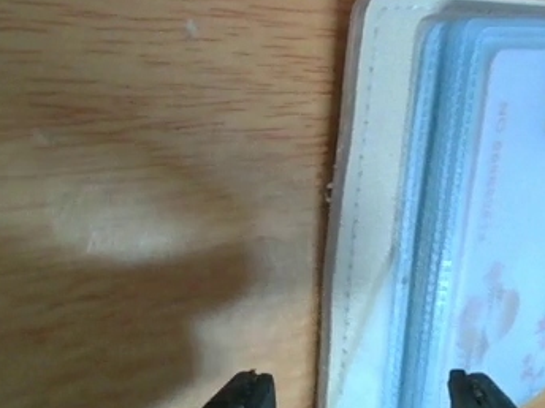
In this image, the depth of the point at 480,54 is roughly 101 millimetres.
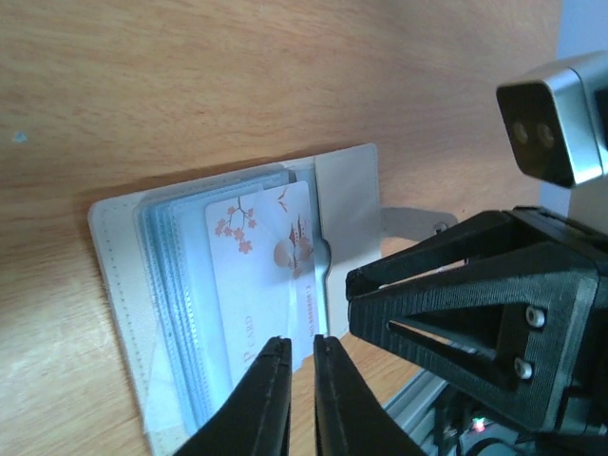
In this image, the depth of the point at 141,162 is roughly 124 millimetres.
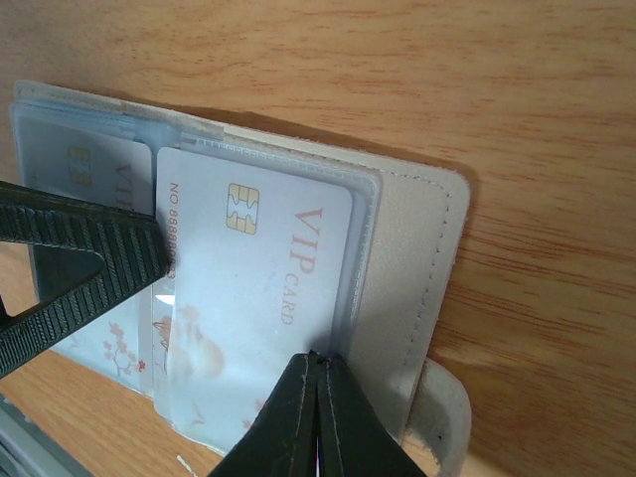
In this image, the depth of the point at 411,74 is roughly 73 millimetres.
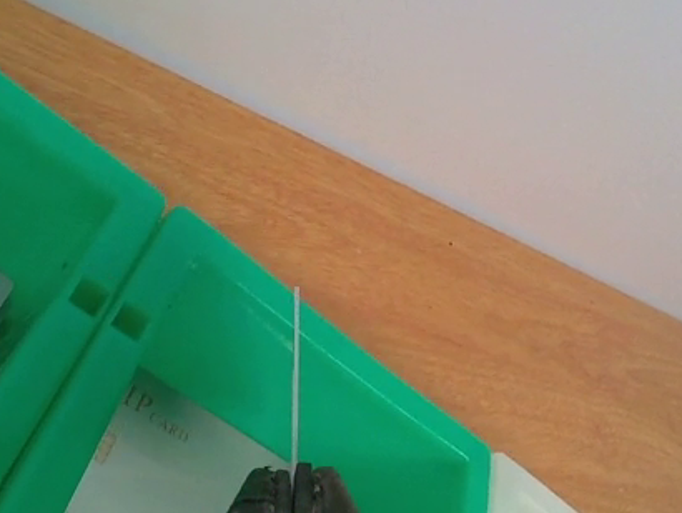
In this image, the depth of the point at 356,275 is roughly 313 millimetres.
